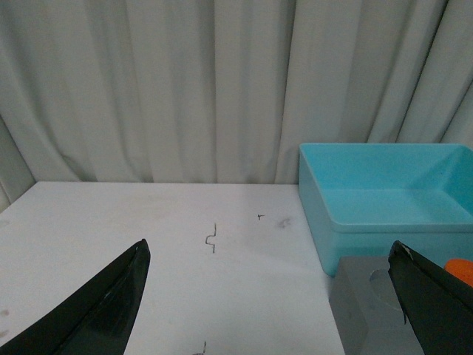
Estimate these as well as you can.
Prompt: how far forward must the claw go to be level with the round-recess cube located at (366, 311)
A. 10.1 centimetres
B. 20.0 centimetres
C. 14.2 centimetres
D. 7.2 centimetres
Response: A

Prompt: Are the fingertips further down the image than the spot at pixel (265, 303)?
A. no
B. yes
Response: A

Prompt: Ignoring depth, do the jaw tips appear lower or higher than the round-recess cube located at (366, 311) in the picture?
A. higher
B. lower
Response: A

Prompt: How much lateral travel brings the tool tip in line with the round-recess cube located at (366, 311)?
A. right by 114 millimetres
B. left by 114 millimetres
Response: A

